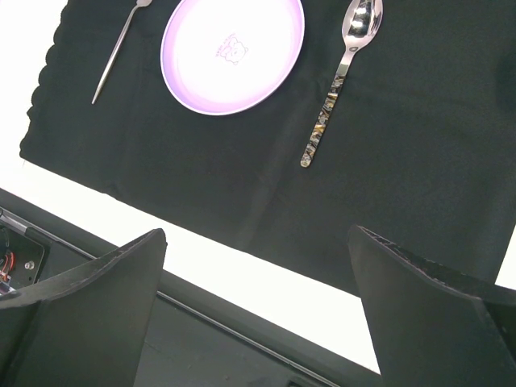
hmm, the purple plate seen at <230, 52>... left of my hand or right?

Left

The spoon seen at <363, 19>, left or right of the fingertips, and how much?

Right: 4.7 inches

